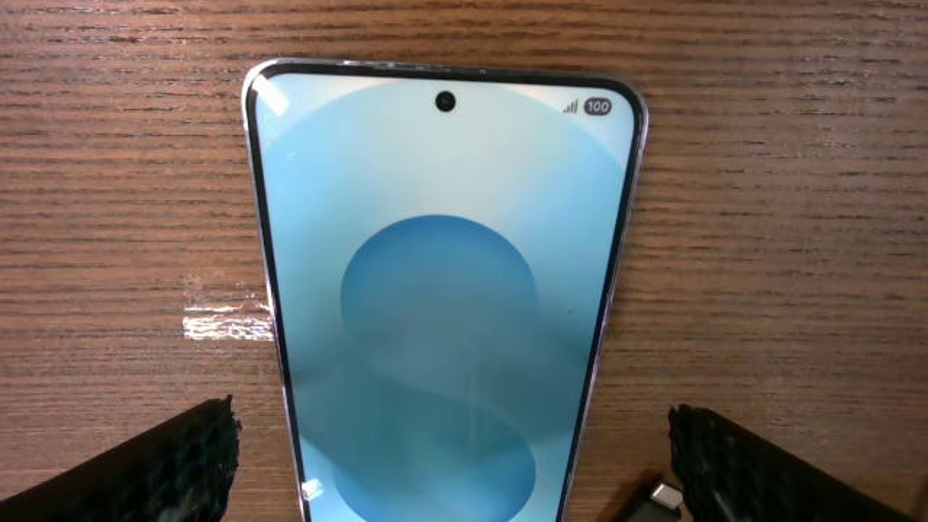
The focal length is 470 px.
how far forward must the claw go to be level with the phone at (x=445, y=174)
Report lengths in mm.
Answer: Around 16 millimetres
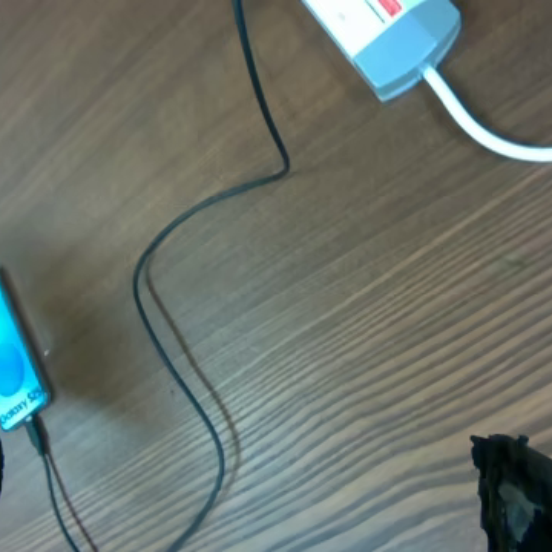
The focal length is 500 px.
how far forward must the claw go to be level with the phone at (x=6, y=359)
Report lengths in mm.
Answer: Around 317 millimetres
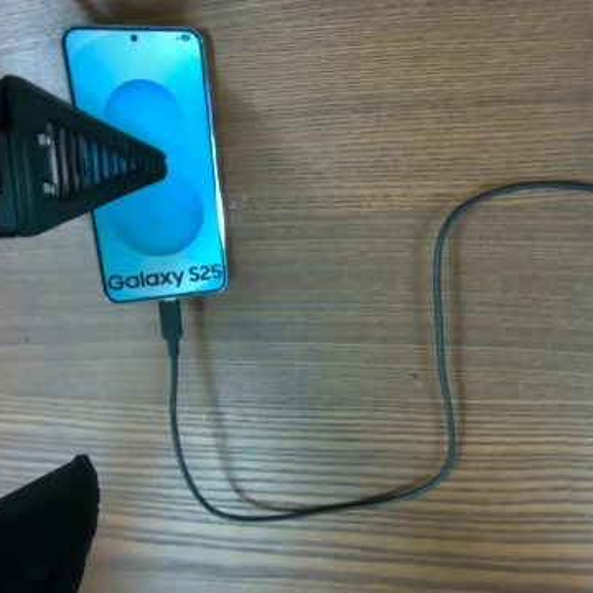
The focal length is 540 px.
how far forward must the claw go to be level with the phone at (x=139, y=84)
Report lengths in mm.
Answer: Around 236 millimetres
